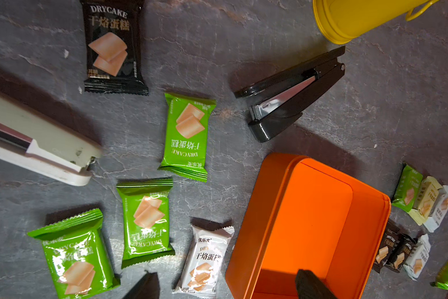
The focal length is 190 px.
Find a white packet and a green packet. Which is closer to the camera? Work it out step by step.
White packet: pixel (196, 283), depth ~ 22.9 cm
Green packet: pixel (78, 260), depth ~ 18.2 cm
Comparison: 18.2 < 22.9
Answer: green packet
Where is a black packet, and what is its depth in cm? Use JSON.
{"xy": [112, 16], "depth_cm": 16.7}
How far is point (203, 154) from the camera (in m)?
0.211
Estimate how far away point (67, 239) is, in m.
0.176
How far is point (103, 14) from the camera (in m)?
0.165
